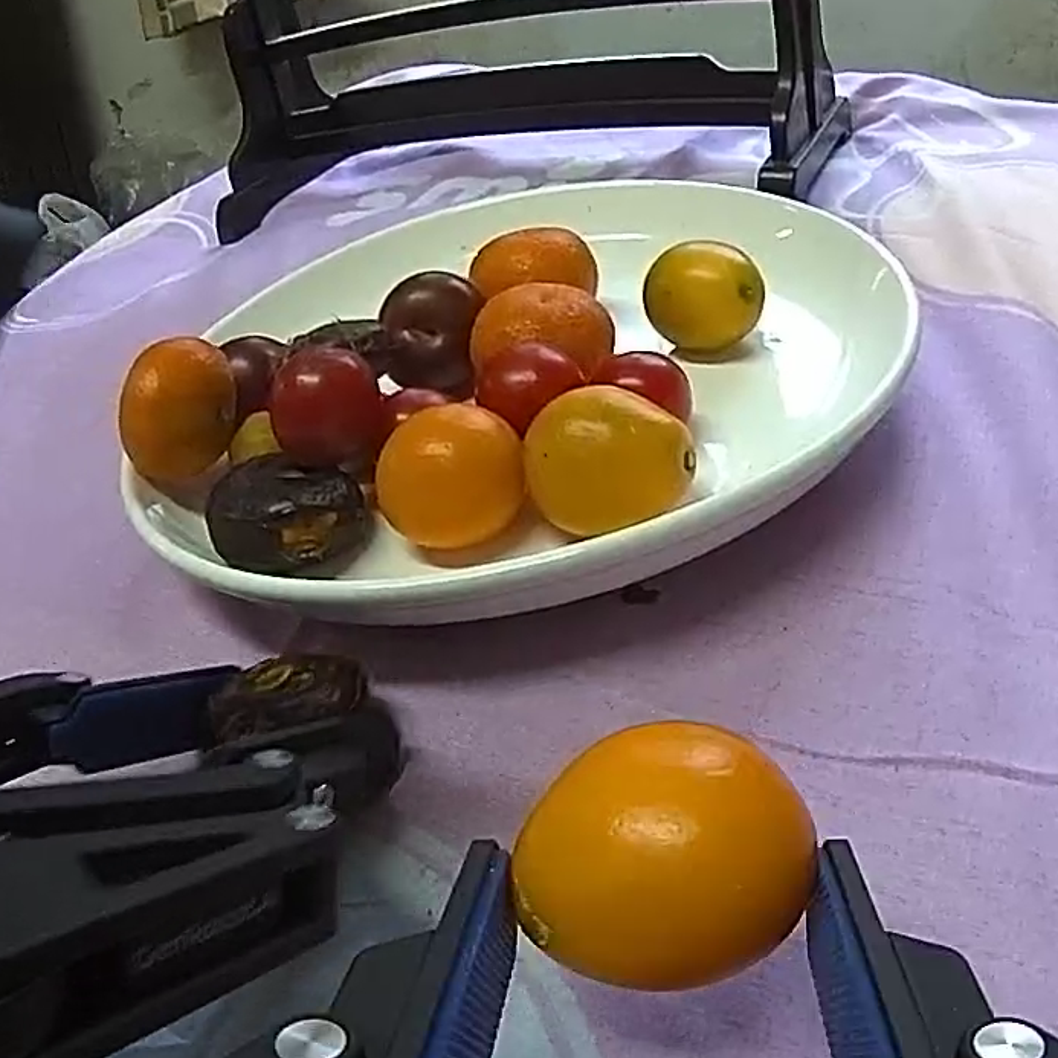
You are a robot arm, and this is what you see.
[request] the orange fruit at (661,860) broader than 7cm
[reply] Nope
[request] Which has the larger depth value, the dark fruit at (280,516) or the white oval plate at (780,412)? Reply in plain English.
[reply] The white oval plate is the farther one.
